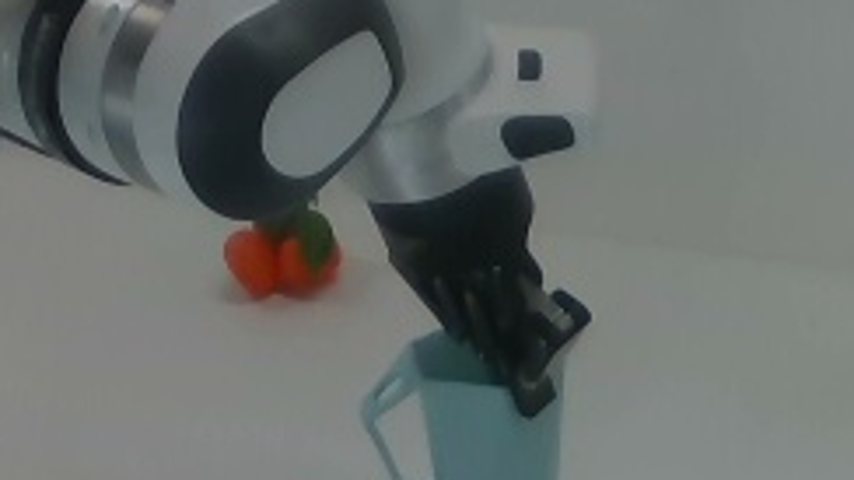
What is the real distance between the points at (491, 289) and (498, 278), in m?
0.014
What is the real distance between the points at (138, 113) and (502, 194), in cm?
20.1
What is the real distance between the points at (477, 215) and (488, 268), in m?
0.031
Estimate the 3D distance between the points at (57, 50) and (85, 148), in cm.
4.1
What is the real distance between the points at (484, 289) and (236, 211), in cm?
18.9
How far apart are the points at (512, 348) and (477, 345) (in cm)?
2.6
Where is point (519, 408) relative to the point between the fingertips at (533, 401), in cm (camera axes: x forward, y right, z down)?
-1.3, -0.7, 0.3
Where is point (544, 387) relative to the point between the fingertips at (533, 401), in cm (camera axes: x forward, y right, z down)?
-2.2, 0.7, -0.8
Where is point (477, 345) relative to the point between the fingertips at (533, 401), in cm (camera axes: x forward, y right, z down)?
-3.4, -2.7, -2.9
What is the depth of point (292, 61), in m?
0.832
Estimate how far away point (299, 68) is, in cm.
83.3
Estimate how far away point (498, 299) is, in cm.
102.2
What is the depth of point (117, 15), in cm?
84.8
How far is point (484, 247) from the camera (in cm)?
99.0
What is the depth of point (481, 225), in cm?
98.2
